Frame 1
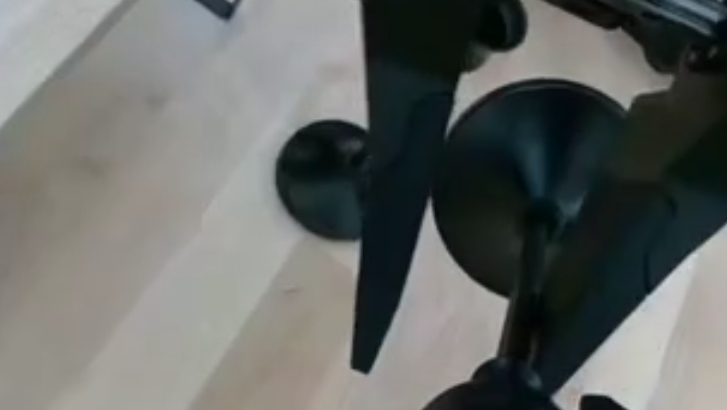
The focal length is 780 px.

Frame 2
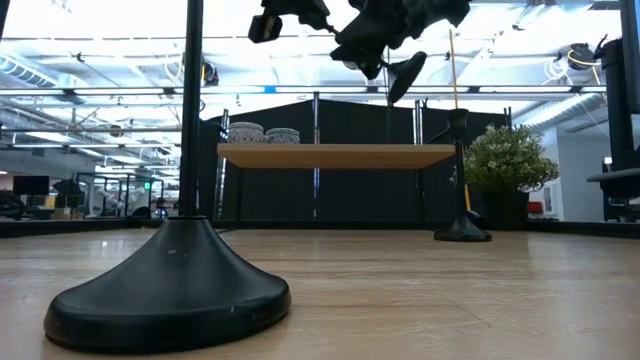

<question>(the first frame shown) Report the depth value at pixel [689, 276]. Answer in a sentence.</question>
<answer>The depth is 51.2 centimeters.</answer>
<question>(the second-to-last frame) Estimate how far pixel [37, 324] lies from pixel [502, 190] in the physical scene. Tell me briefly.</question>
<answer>Best guess: 26.8 centimeters.</answer>
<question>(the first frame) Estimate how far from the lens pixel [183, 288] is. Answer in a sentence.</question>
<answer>Pixel [183, 288] sits about 38.5 centimeters away.</answer>
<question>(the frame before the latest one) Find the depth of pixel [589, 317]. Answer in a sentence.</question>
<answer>The depth is 13.4 centimeters.</answer>
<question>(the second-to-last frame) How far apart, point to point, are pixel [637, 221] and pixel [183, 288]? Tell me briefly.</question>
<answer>Roughly 28.9 centimeters in a straight line.</answer>
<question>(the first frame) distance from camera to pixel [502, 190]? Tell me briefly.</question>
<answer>Estimated at 15.7 centimeters.</answer>
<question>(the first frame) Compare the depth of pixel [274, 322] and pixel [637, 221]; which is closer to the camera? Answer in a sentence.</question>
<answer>The nearer one is pixel [637, 221].</answer>
